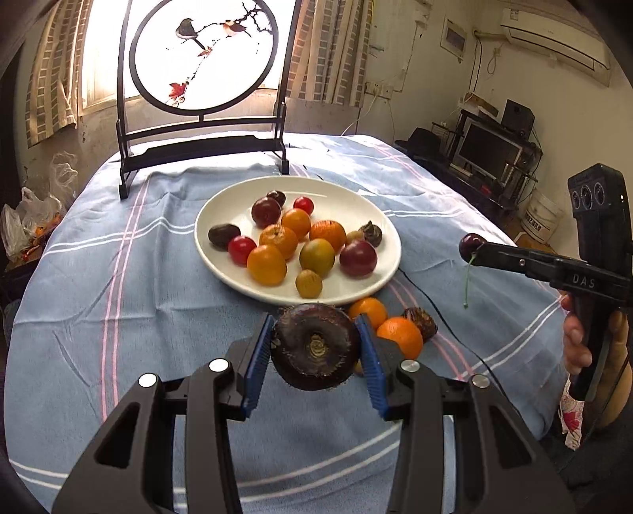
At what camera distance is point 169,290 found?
0.708ft

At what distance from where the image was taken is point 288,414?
16.0 cm

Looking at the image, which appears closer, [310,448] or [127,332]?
[310,448]

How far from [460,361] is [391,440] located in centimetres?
11.6

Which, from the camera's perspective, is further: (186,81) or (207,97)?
(207,97)

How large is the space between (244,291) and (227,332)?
4.2cm

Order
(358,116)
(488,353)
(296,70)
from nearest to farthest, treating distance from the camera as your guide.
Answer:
(488,353) → (296,70) → (358,116)

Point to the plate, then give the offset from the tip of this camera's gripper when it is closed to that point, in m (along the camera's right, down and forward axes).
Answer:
(348, 198), offset (0.056, -0.132, 0.246)

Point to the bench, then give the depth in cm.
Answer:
(119, 316), 18.4 cm

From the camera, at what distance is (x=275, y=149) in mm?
505

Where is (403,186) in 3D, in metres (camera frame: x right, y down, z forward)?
(0.214, -0.176, 0.535)

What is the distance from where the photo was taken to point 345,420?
16.2 centimetres

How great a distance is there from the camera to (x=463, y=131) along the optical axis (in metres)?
1.301

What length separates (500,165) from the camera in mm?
1094

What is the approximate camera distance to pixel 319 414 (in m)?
0.163

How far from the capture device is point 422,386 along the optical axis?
0.064 metres

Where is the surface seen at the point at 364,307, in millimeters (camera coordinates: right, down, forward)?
(46, 43, 215)

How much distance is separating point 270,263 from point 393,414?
0.189 m

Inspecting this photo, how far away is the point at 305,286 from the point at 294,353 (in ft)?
0.429
